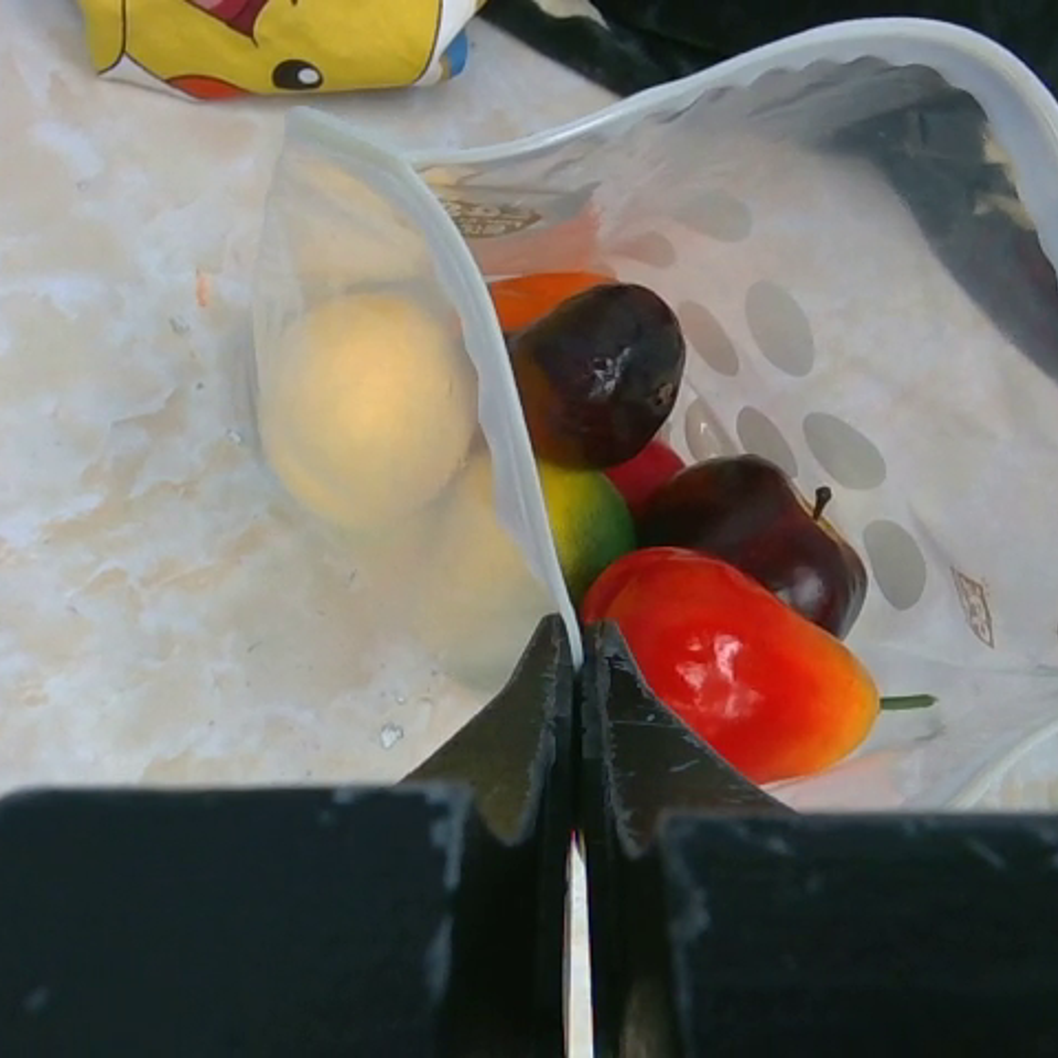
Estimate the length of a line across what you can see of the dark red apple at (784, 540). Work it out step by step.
True span ≈ 6.1 cm
Endpoints: (664, 485), (866, 577)
Span in pixels = √((866 - 664)² + (577 - 485)²) = 222 px
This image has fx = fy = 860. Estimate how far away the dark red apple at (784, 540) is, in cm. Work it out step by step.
Distance = focal length × true span / span in pixels = 860 × 6.1 / 222 = 23.6 cm
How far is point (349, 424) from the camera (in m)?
0.232
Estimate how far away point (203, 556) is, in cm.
31.5
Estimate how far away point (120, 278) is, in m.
0.320
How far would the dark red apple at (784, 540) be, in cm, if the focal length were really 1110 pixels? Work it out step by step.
Distance = focal length × true span / span in pixels = 1110 × 6.1 / 222 = 30.5 cm
